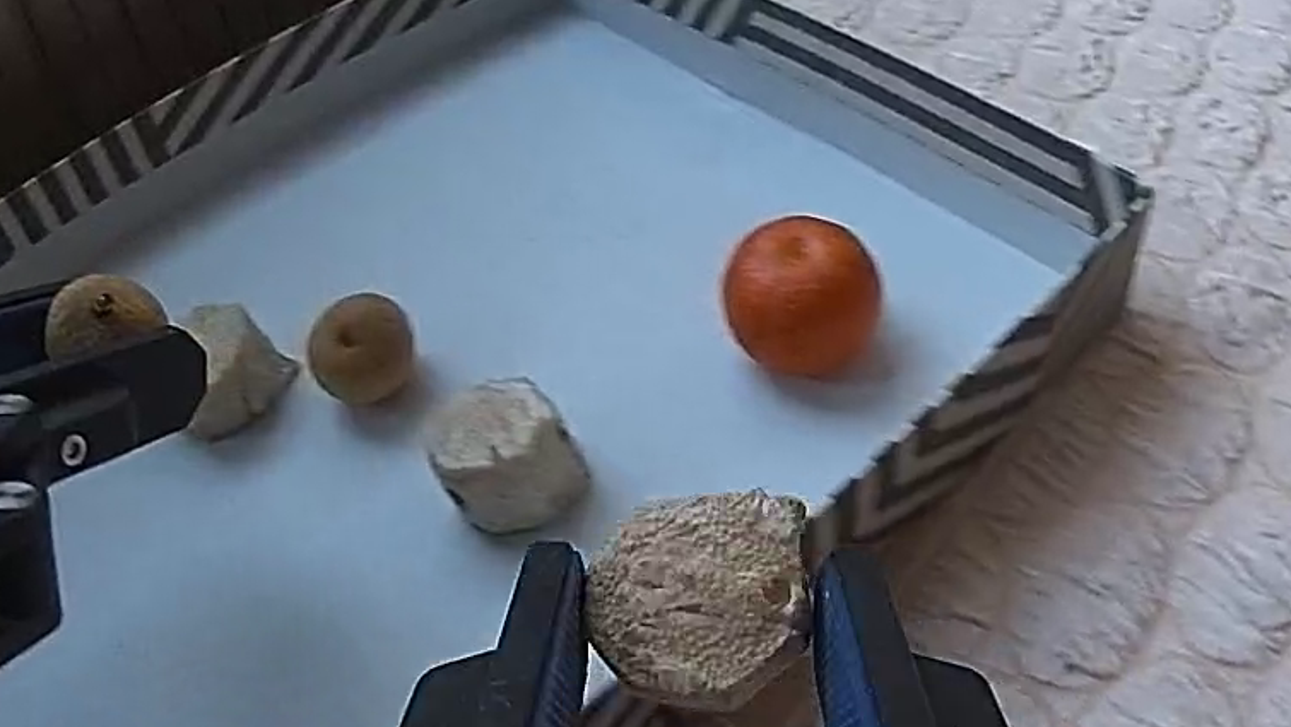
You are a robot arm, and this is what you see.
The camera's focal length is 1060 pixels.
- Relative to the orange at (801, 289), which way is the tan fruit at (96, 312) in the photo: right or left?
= left
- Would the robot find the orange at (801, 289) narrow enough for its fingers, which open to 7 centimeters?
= yes
